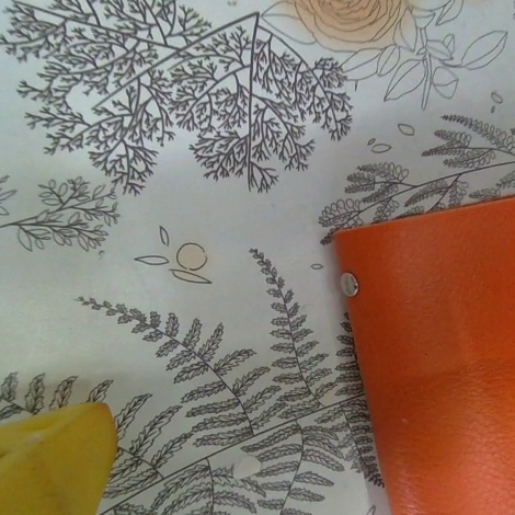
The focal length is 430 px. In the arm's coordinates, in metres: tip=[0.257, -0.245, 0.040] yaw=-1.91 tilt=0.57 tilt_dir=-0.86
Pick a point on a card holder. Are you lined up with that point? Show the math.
Card holder: at (488, 309)
Where the gripper would land: (297, 391)
Error right in the picture ~ 0.046 m
Error up in the picture ~ 0.023 m
Picture right, in the arm's axes = (cos(yaw), sin(yaw)) = (cos(-1.91), sin(-1.91)) = (-0.333, -0.943)
Picture up, in the arm's axes = (-sin(yaw), cos(yaw)) = (0.943, -0.333)
Move = error right * picture right + error up * picture up = 0.046 * (-0.333, -0.943) + 0.023 * (0.943, -0.333) = (0.006, -0.051) m
Target = tip + move = (0.257, -0.245) + (0.006, -0.051) = (0.263, -0.296) m
Distance to move = sqrt(0.006**2 + (-0.051)**2) = 0.051 m
Lined up (within 0.02 m)? 0.051 >= 0.02, so no
